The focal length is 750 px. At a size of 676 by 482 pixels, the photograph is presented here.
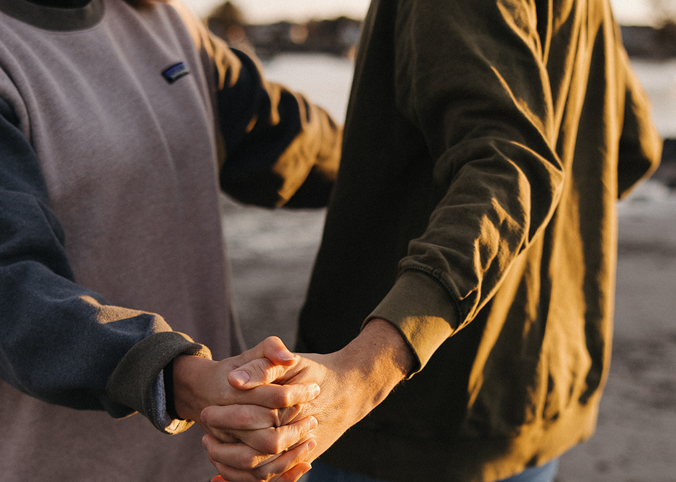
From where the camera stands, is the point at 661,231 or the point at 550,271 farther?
the point at 661,231

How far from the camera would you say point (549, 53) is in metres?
1.43

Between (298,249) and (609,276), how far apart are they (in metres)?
7.79

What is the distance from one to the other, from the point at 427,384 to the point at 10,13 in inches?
42.0

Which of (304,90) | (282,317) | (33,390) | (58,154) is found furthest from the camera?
(304,90)

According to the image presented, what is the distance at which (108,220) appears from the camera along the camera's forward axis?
1.41 metres

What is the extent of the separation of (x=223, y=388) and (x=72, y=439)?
0.59 metres

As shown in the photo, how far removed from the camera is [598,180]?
65.0 inches

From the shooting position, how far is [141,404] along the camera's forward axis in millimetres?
958

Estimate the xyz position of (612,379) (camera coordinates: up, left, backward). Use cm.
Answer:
(-91, -179, -511)

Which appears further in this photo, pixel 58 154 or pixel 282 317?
pixel 282 317

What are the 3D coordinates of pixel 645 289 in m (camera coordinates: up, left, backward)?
(-0.46, -2.86, -7.32)

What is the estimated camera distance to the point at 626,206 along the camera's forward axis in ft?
43.1

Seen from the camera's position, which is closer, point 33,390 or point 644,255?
point 33,390

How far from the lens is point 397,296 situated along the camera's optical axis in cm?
111

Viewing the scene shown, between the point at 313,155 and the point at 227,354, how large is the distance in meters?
0.58

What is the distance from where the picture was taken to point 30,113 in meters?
1.29

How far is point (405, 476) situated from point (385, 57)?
83cm

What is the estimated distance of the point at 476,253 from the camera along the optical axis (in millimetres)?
1111

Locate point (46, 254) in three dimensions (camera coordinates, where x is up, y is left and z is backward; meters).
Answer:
(-0.02, 0.44, -1.09)

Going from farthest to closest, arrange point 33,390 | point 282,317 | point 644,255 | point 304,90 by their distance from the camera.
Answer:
point 304,90 > point 644,255 > point 282,317 > point 33,390

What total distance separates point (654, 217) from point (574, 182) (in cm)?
1101

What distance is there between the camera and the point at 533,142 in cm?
123
